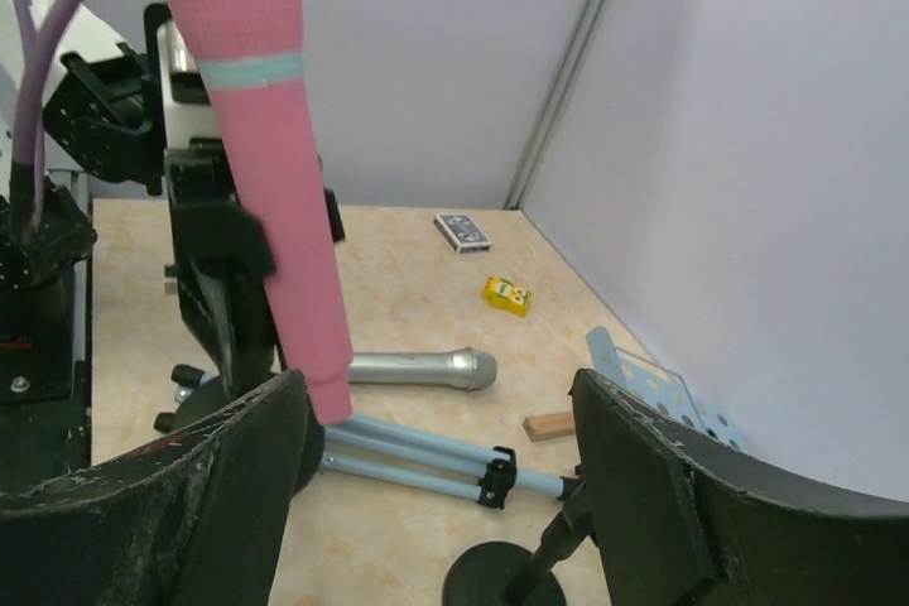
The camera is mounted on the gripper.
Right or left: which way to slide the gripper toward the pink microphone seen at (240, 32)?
Left.

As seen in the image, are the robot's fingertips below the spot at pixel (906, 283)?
Yes.

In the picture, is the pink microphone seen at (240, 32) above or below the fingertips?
Above.

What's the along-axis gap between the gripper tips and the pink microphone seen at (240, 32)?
104 millimetres.

